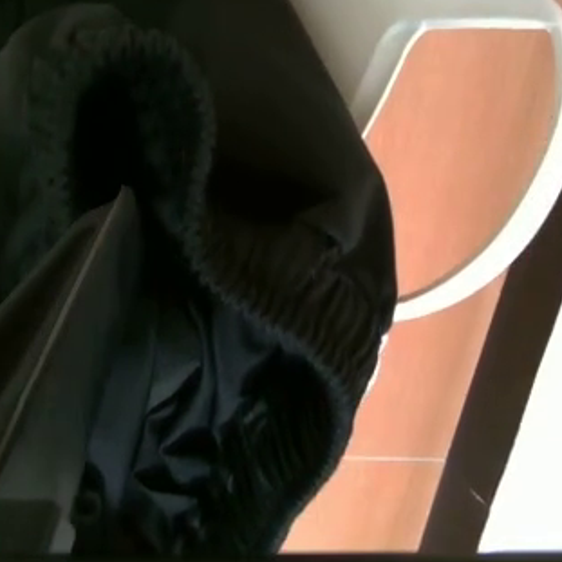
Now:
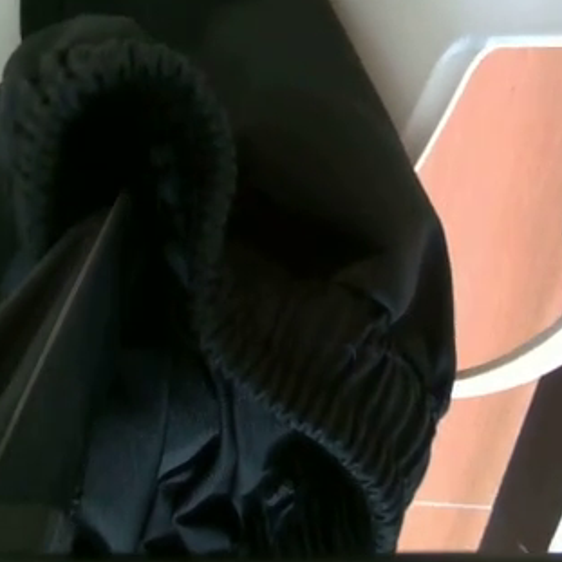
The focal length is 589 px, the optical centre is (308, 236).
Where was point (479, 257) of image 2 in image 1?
[425, 221]
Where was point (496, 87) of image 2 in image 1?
[433, 62]
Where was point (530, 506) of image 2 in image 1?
[479, 449]
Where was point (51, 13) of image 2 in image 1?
out of view
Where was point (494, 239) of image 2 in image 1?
[437, 204]
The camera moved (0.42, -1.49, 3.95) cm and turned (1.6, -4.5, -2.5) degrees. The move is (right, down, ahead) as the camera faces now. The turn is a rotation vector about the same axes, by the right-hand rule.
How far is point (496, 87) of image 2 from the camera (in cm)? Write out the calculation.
In image 1: (433, 62)
Lens distortion: small
With the camera's turn undone = (433, 62) rotated by (-1.6, 4.5, 2.5) degrees = (488, 83)
Shift in x = 488 - 496 = -8 px, too small to triangulate
Depth by eye ≈ 61.8 cm
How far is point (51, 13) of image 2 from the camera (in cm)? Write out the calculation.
In image 1: out of view, so can't triangulate
Depth by eye ≈ 41.6 cm
